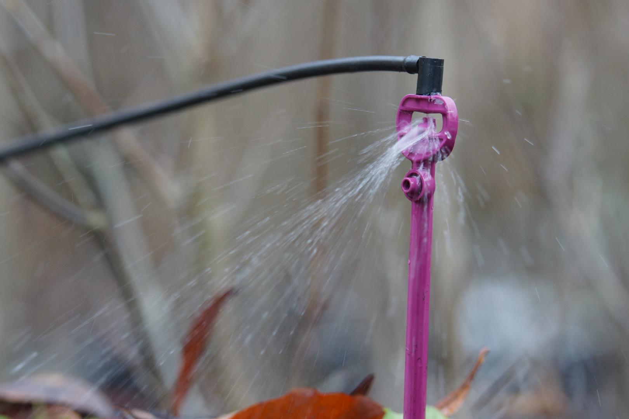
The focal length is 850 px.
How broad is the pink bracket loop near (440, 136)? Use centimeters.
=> about 2.4 cm
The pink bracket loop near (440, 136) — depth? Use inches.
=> about 13.0 in
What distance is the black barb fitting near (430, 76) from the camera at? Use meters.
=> about 0.335 m
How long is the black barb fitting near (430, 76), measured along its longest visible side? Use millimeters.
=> about 15 mm
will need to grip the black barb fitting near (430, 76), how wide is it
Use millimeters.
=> about 10 mm
